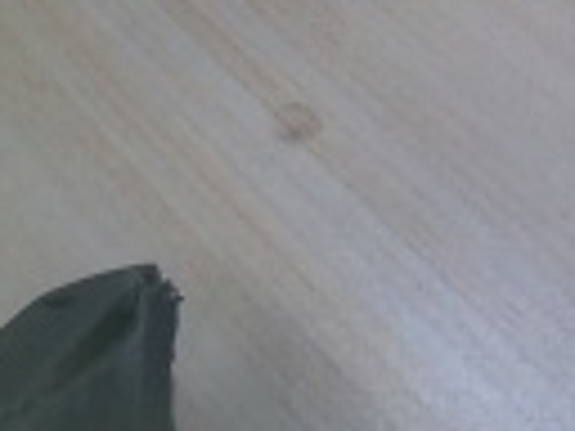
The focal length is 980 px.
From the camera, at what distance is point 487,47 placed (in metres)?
0.128

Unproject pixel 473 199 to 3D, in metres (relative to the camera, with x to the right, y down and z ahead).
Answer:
(0.023, -0.002, 0.116)

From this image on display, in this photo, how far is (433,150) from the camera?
0.396 feet

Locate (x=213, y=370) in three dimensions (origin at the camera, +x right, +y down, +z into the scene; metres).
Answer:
(-0.008, 0.017, 0.110)

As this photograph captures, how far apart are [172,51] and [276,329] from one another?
0.045 meters

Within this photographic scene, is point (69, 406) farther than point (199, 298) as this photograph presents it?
No

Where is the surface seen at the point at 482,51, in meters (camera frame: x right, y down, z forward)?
(0.026, -0.022, 0.128)

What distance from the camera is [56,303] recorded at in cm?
8.6

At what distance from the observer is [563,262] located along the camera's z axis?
109 millimetres

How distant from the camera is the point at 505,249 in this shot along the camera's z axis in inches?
4.39

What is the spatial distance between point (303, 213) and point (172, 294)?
0.061 ft

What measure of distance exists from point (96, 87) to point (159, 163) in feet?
0.053

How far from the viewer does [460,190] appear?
0.383 ft

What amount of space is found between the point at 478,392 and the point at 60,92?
69mm

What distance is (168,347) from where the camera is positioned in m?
0.096

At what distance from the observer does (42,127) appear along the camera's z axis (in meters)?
0.133

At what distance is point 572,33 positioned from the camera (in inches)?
4.99

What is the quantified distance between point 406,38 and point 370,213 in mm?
28

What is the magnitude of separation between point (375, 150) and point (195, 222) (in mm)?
23
